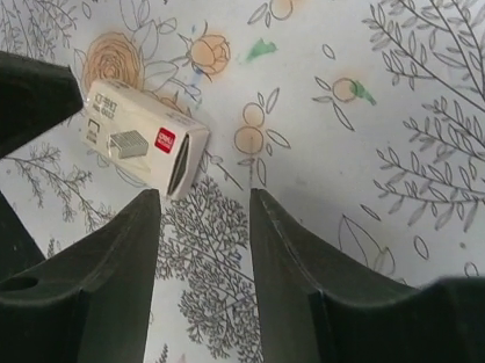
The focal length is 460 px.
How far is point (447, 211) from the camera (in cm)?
14.1
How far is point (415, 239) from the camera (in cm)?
14.7
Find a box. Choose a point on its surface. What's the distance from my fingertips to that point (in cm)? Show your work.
Where the fingertips would meet: at (203, 200), depth ≈ 14.9 cm
Box: at (152, 142), depth ≈ 18.3 cm
Ahead = object depth - fingertip depth = 18.3 - 14.9 = 3.4 cm
Right of the fingertips ≈ -2.1 cm
Down from the fingertips ≈ -1.9 cm
Distance = √(ahead² + right² + down²) = √(3.4² + (-2.1)² + (-1.9)²) = 4.4 cm
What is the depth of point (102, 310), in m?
0.070
